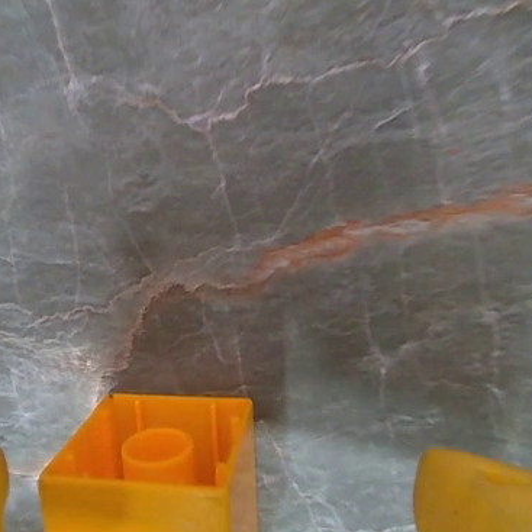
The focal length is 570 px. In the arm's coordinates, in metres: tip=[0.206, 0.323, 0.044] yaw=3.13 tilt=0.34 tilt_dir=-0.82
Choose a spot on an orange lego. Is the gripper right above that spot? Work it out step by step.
Orange lego: at (150, 495)
Where the gripper would land: (214, 475)
Gap right in the image ≈ -0.008 m
Gap up in the image ≈ 0.000 m
Image right, in the arm's axes = (cos(yaw), sin(yaw)) = (cos(3.13), sin(3.13)) = (-1.000, 0.012)
Image up, in the arm's axes = (-sin(yaw), cos(yaw)) = (-0.012, -1.000)
Move = gap right * image right + gap up * image up = -0.008 * (-1.000, 0.012) + 0.000 * (-0.012, -1.000) = (0.008, 0.000) m
Goal = tip + move = (0.206, 0.323) + (0.008, 0.000) = (0.214, 0.323) m
Distance to move = sqrt(0.008^2 + 0.000^2) = 0.008 m
Lined up (within 0.02 m)? 0.008 < 0.02, so yes
